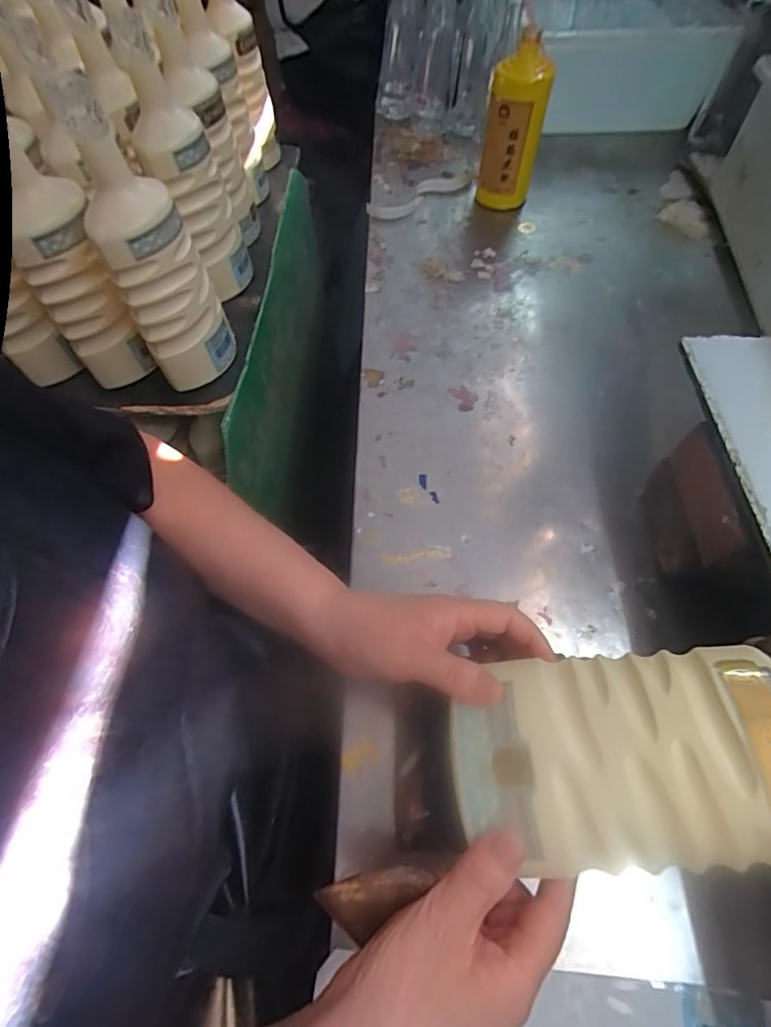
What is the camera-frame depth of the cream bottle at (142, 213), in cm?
43.5
